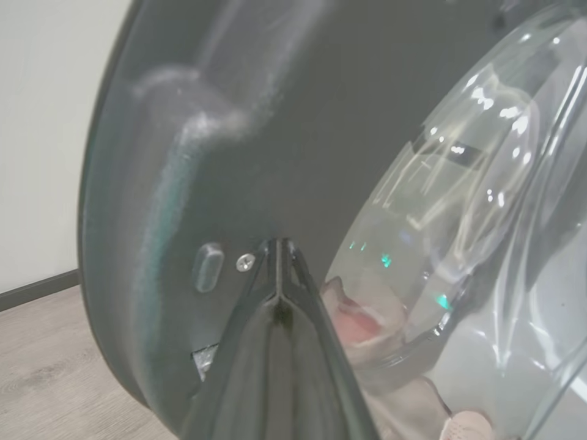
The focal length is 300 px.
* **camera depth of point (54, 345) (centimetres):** 62.8
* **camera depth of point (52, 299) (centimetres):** 72.7
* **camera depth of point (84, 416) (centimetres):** 52.3
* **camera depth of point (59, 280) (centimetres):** 76.0
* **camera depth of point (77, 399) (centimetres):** 54.1
